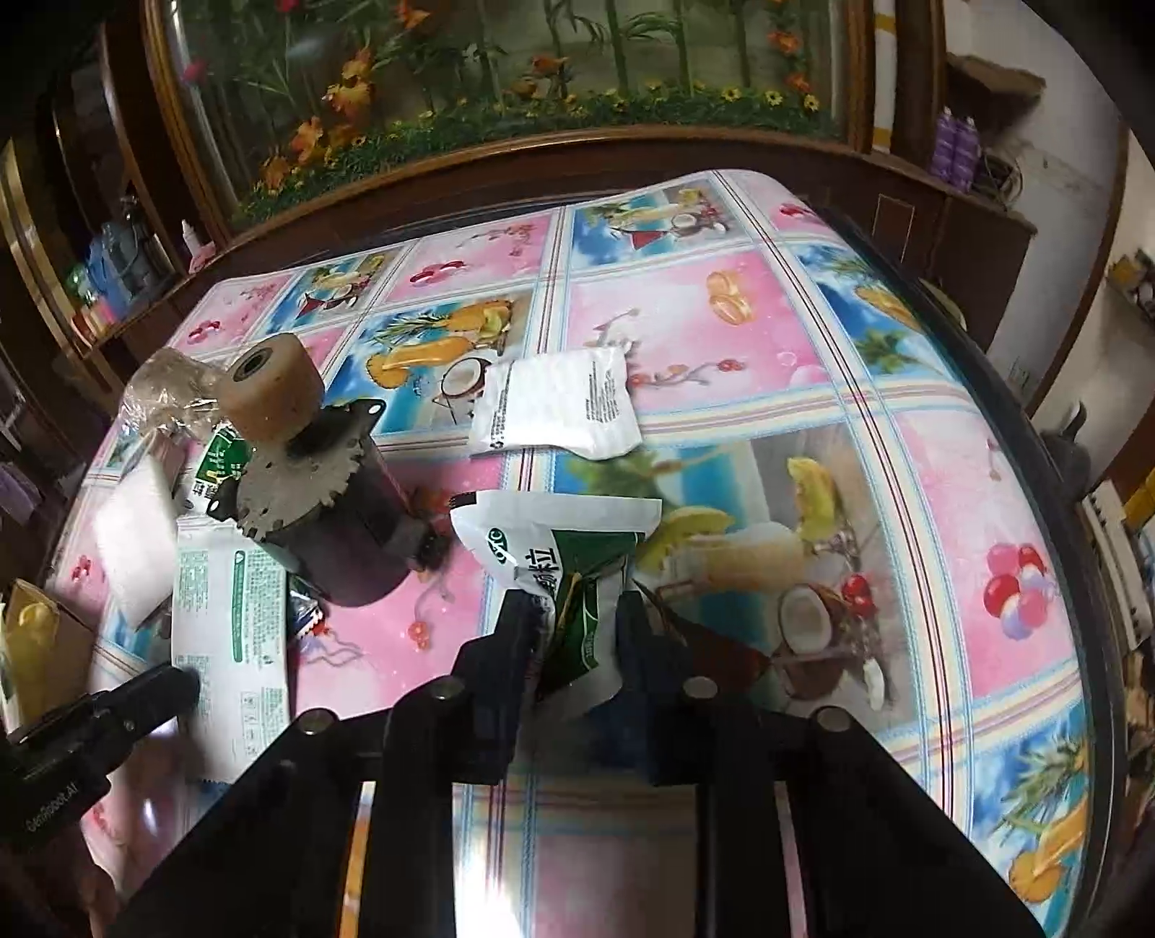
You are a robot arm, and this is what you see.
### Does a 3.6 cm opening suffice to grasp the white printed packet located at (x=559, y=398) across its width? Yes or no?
no

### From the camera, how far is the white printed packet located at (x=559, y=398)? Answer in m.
~0.197 m

